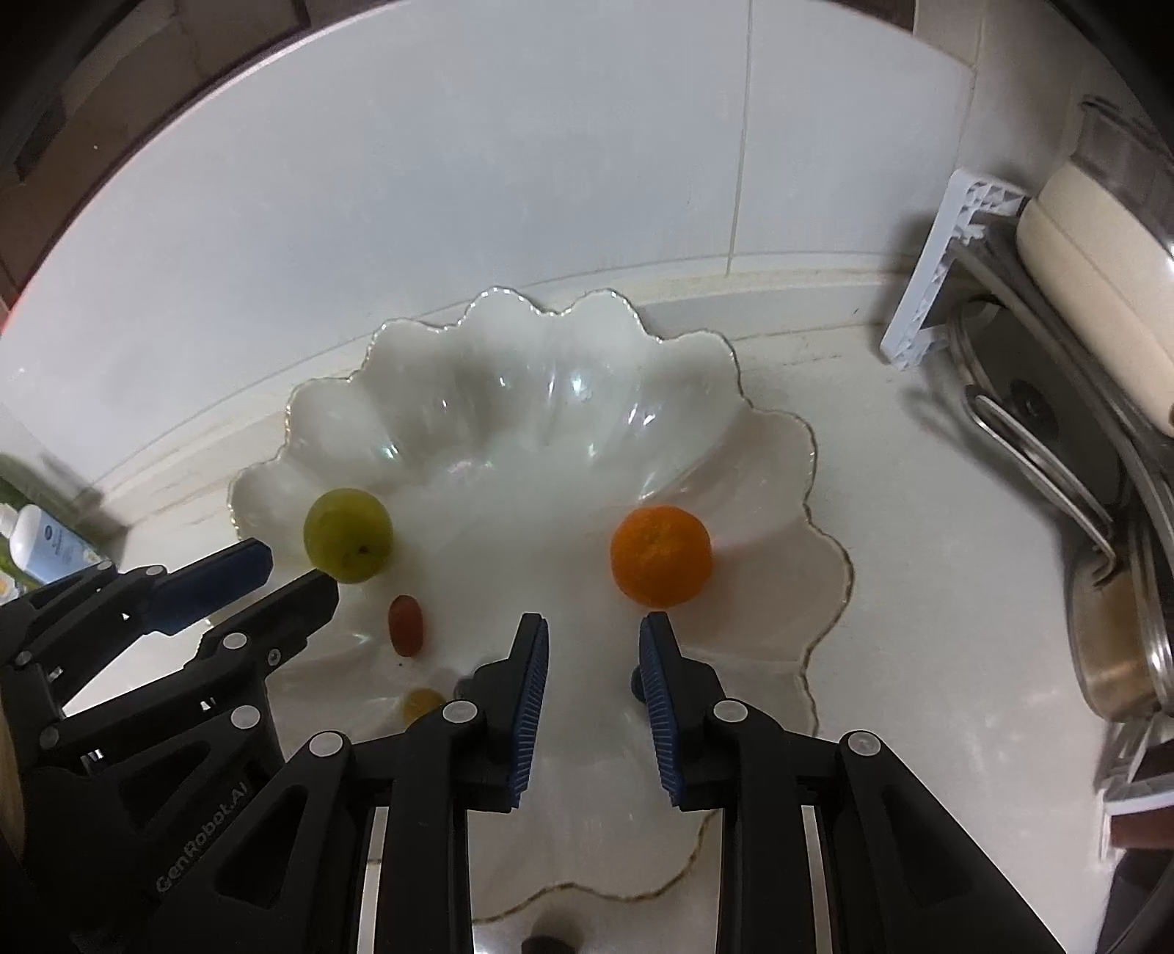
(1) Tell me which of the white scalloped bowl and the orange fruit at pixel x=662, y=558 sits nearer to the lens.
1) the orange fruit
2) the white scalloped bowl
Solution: 1
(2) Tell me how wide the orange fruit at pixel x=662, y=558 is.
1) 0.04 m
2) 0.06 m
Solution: 1
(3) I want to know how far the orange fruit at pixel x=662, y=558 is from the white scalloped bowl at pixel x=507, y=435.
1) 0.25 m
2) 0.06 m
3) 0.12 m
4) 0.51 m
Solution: 3
